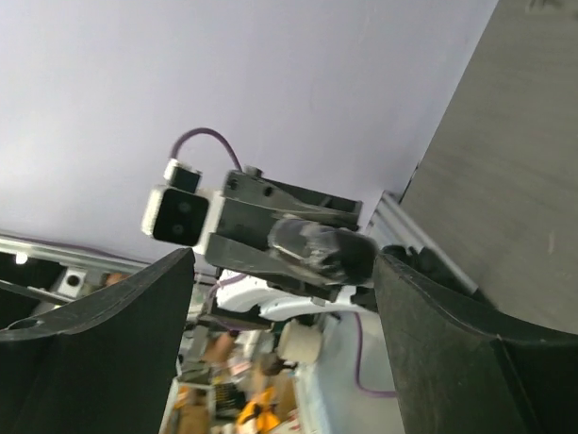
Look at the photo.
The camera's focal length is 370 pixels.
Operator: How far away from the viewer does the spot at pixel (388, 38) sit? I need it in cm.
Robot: 64.9 cm.
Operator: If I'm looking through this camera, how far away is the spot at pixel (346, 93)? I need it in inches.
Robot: 26.8 in.
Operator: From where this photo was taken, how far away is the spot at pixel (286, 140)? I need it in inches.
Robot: 27.7 in.
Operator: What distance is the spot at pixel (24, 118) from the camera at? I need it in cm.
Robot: 62.1 cm.
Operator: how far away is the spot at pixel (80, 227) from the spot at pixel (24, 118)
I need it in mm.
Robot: 219 mm.
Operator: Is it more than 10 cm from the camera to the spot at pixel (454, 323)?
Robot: No.
